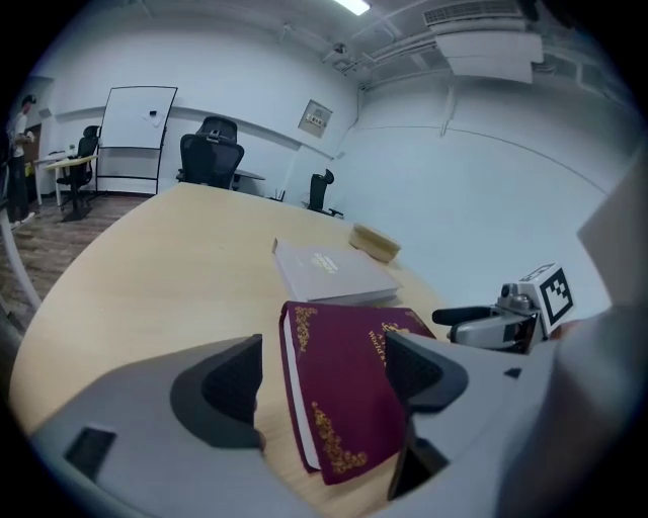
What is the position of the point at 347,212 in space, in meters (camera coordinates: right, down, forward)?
(0.357, -0.737, 2.286)

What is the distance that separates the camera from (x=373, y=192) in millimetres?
1905

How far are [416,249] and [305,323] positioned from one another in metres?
1.622

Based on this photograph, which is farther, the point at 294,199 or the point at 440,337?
the point at 294,199

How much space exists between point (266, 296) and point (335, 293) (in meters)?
0.099

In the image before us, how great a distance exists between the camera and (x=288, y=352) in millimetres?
145

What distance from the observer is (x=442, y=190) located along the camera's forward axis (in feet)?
3.928

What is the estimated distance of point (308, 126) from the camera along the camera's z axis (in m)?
2.046

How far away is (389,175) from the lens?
67.03 inches

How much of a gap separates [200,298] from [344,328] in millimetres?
175

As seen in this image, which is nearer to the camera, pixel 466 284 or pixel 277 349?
pixel 277 349

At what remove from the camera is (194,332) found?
120mm

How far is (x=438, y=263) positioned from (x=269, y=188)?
2725mm

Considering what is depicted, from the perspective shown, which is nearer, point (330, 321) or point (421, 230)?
point (330, 321)

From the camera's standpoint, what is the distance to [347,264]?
32.1 centimetres

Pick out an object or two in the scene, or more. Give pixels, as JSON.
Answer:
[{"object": "whiteboard", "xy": [141, 116]}]

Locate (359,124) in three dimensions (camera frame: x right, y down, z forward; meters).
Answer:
(0.613, -2.368, 2.104)

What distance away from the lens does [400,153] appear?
1.556 metres
